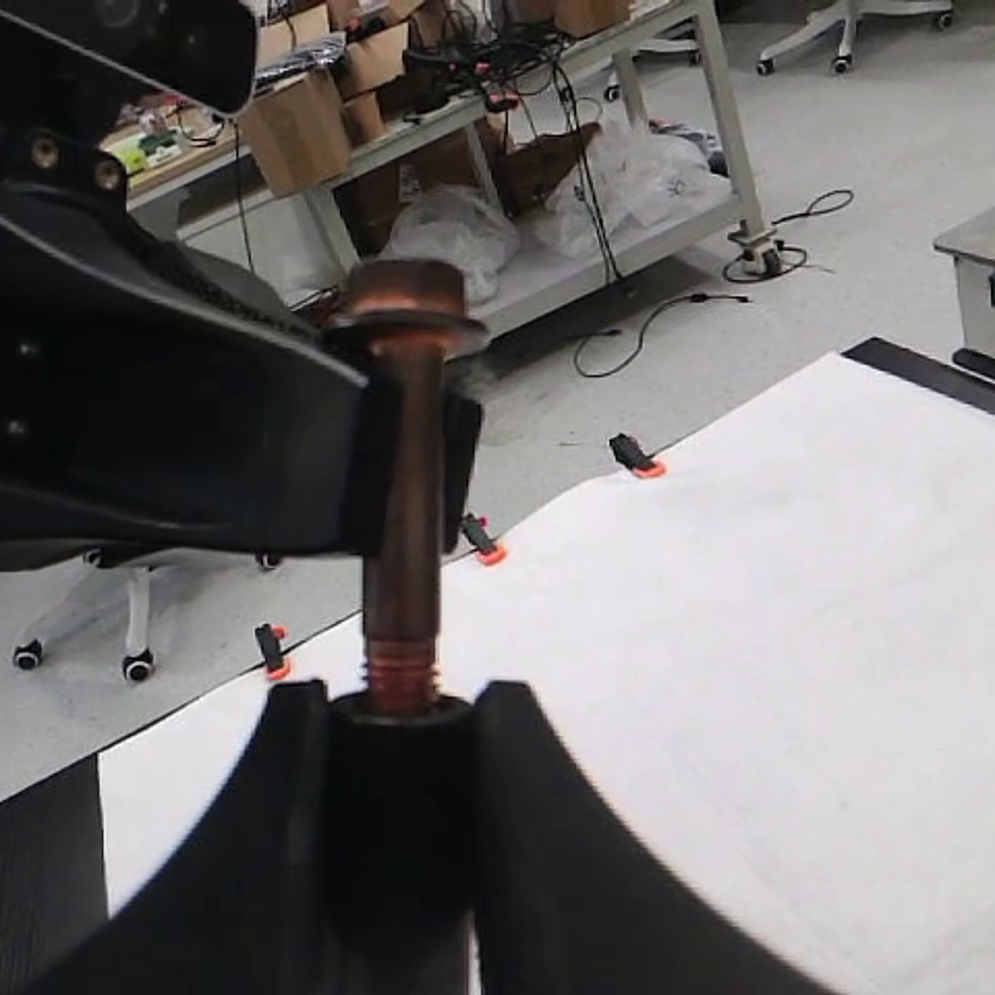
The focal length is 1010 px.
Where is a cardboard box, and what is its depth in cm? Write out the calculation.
Position in the image: (295, 135)
Edge pixels: (278, 86), (317, 184)
Size in pixels = sqrt((317 - 278)^2 + (184 - 86)^2) = 105 px
Physical size: about 21.7 cm
Distance = focal length * physical size / size in pixels = 1010 * 21.7 / 105 = 208.7 cm
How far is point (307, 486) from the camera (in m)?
0.112
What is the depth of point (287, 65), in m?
2.248
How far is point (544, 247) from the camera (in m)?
2.747
